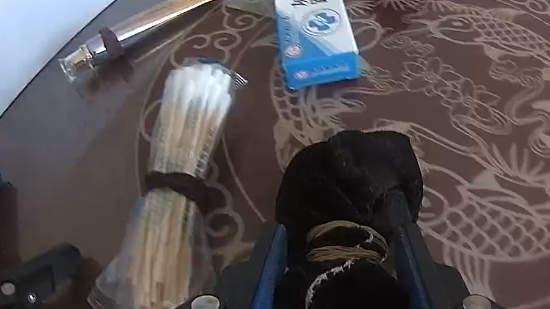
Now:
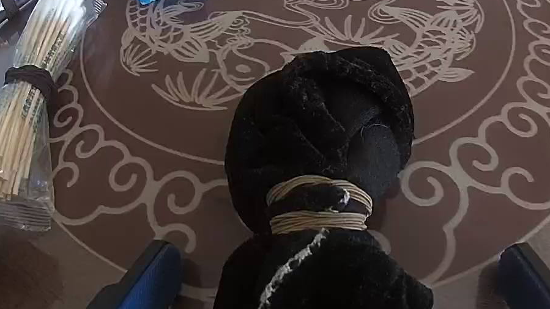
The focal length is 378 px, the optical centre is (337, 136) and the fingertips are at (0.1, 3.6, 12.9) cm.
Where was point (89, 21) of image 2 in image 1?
[232, 103]
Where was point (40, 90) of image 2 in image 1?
[195, 202]
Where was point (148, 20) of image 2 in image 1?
[303, 114]
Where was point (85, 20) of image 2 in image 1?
[229, 103]
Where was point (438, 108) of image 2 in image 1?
out of view
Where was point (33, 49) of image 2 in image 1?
[180, 150]
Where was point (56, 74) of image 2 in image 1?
[206, 173]
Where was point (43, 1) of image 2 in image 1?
[182, 82]
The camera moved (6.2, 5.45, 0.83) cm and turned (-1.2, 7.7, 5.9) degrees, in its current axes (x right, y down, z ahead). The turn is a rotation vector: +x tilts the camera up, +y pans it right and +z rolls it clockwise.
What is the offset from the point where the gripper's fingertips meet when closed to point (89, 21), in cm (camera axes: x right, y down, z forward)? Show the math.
Match in image 1: (232, 103)
Lens distortion: too large to triangulate
Depth: about 18.4 cm
Right of the camera: about -14.9 cm
Down from the camera: about -6.9 cm
From the fingertips = (right, down, depth) - fingertips = (-14.9, -6.9, 18.4) - (0.1, 3.6, 12.9) = (-15.0, -10.5, 5.5) cm
Between the fingers? no
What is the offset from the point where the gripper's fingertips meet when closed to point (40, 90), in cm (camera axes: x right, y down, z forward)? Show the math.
Match in image 1: (195, 202)
Lens distortion: too large to triangulate
Depth: about 13.6 cm
Right of the camera: about -14.0 cm
Down from the camera: about -2.2 cm
From the fingertips = (right, down, depth) - fingertips = (-14.0, -2.2, 13.6) - (0.1, 3.6, 12.9) = (-14.1, -5.8, 0.7) cm
Between the fingers? no
